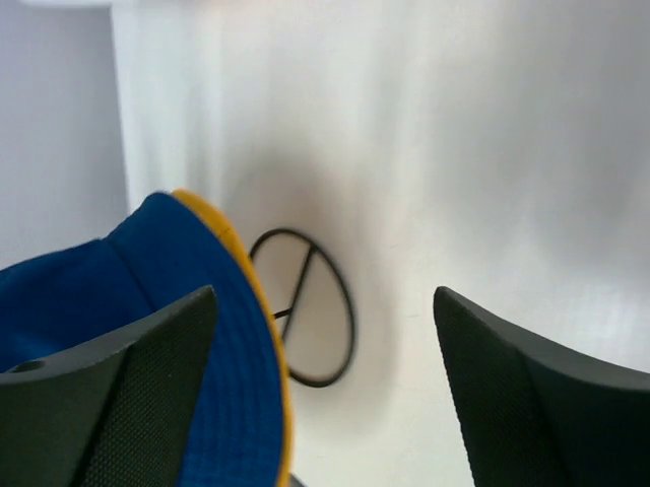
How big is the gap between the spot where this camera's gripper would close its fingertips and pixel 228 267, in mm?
78

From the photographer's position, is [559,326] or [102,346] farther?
[559,326]

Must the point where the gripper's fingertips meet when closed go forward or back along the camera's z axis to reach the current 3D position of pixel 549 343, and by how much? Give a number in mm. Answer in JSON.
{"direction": "back", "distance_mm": 57}

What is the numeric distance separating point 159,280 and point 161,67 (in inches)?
13.61

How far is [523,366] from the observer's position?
0.266ft

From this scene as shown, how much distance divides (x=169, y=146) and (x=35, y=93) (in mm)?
206

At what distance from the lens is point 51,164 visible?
1.791 ft

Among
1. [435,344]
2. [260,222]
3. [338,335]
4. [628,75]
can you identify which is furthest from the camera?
[260,222]

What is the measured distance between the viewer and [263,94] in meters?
0.338

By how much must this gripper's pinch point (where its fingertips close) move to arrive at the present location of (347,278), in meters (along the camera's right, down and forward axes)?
(0.017, 0.011, 0.148)

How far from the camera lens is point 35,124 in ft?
1.711

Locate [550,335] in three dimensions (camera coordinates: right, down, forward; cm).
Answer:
(11.9, 5.0, 20.8)

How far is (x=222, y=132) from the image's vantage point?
0.392 metres

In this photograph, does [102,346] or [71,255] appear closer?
[102,346]

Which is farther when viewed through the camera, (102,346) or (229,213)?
(229,213)

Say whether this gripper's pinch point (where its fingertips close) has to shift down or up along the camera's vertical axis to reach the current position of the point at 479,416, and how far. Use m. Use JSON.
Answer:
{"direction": "down", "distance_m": 0.030}

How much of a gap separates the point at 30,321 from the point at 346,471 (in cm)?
28.5

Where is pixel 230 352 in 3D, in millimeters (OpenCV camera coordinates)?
(-50, 57, 203)

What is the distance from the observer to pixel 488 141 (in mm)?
213

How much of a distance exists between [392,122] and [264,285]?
0.203 meters

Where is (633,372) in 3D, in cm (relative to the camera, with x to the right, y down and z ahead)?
(5.6, 2.4, 7.1)

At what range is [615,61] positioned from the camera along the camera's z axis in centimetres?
17.0

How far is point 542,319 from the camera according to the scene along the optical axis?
0.210m

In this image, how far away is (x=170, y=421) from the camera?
106mm

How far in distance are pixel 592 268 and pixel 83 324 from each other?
25.4 centimetres

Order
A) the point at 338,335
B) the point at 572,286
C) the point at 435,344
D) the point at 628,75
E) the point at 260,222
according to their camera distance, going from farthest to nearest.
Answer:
the point at 260,222, the point at 338,335, the point at 435,344, the point at 572,286, the point at 628,75

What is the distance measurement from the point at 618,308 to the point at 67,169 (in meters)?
0.644
